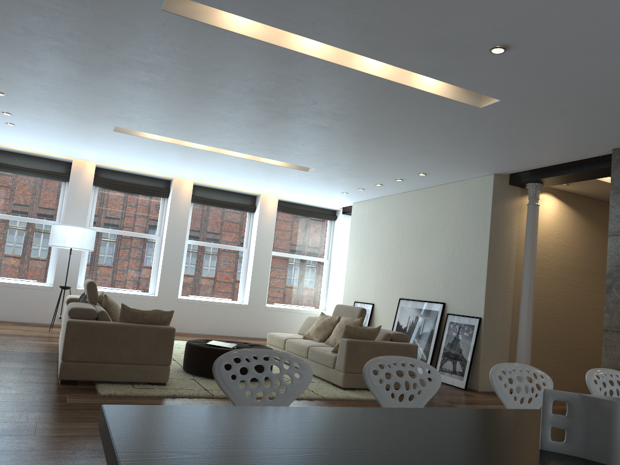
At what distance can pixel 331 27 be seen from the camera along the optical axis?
3888 millimetres

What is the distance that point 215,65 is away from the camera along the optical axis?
481 cm

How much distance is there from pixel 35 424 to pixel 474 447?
10.7 feet

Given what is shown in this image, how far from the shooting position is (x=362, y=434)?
56.6 inches

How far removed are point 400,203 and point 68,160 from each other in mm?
6133

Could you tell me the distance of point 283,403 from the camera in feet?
7.16

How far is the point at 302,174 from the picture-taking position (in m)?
8.95

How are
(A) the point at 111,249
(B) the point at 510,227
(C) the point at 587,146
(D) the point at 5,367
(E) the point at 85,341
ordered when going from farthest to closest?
(A) the point at 111,249
(B) the point at 510,227
(C) the point at 587,146
(D) the point at 5,367
(E) the point at 85,341

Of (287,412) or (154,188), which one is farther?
(154,188)

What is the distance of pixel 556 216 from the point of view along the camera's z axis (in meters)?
7.99

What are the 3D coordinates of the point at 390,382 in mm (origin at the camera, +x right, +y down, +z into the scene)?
(366, 681, 2429)

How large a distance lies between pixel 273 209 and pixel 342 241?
179cm

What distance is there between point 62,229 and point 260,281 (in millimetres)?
4074

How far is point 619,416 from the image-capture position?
4.60ft

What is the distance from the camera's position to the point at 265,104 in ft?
18.7

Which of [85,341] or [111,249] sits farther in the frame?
[111,249]

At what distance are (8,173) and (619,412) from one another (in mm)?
10537

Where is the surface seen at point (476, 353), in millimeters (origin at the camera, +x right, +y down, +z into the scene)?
(2272, 1651, 7340)

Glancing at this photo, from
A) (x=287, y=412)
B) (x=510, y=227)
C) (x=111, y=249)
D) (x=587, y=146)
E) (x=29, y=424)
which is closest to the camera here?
(x=287, y=412)

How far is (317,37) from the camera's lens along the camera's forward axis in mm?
4065

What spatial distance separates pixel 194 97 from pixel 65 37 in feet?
4.74

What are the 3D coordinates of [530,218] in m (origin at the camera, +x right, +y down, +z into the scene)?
(3.03, -0.20, 7.37)

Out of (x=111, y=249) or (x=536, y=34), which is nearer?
(x=536, y=34)
